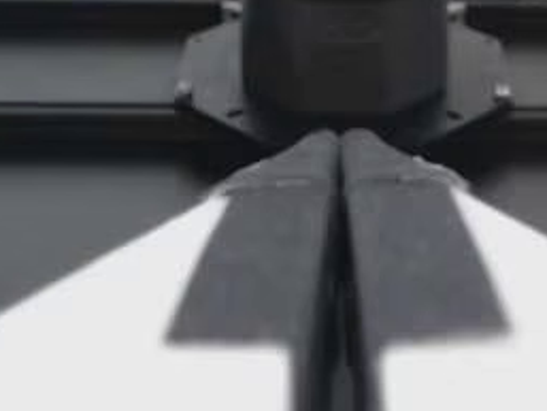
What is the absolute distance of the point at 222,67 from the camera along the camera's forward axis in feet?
2.43

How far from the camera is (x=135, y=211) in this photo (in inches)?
27.76

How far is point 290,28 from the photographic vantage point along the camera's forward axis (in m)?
0.66

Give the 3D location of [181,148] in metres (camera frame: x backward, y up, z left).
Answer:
(-0.756, 0.032, 0.050)

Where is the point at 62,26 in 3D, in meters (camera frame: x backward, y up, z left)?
(-0.891, 0.117, 0.137)

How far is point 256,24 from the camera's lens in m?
0.68

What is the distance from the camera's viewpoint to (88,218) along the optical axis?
0.70 meters

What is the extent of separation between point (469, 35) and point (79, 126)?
229 mm

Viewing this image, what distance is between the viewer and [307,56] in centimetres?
66.6

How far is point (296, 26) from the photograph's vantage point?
2.164 feet

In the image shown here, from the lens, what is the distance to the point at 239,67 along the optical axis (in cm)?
73.8

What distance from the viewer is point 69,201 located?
2.359ft

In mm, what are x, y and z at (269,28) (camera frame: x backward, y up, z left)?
(-672, 88, 2)
